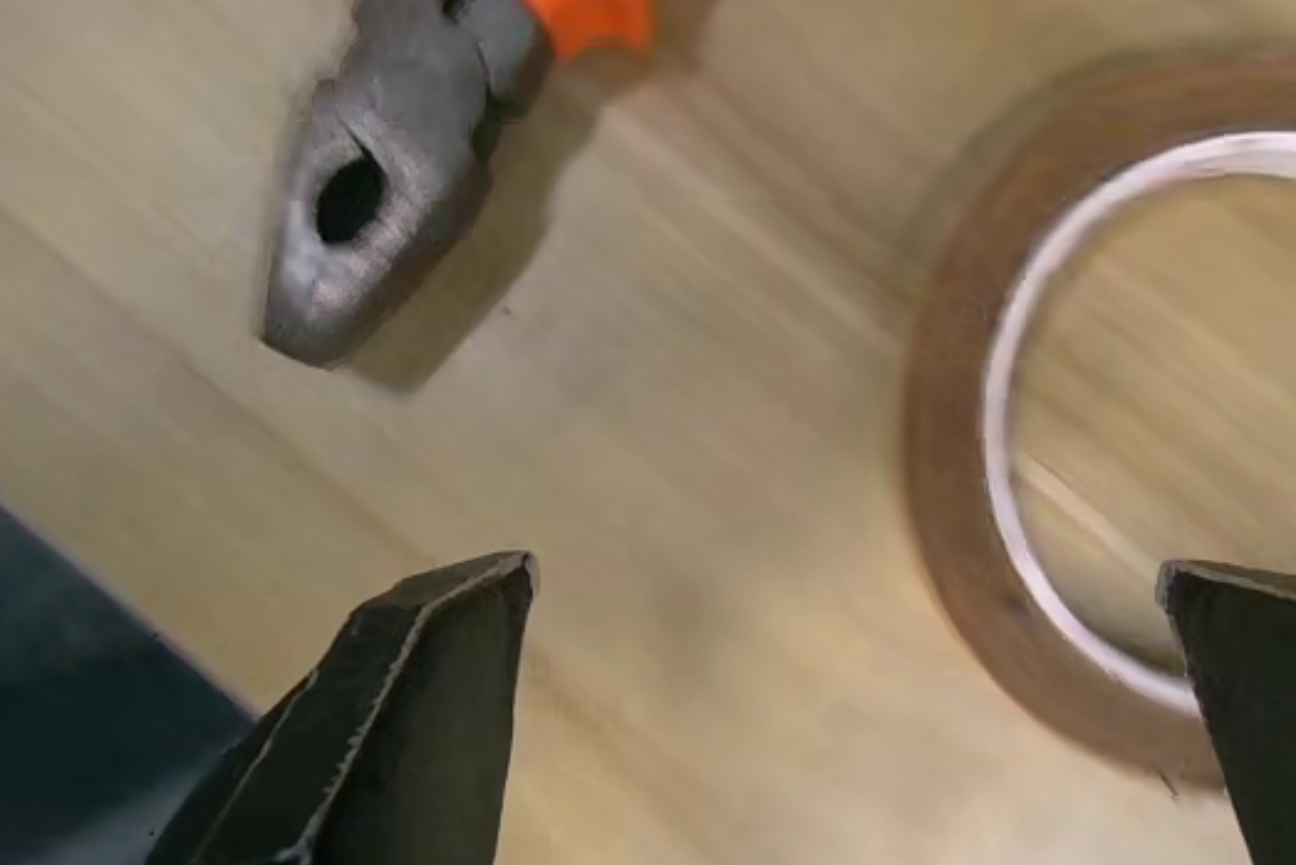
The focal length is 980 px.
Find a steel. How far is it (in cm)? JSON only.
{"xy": [449, 55], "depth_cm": 14.8}
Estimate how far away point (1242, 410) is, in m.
0.17
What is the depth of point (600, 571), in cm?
17.5
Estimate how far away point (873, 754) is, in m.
0.17
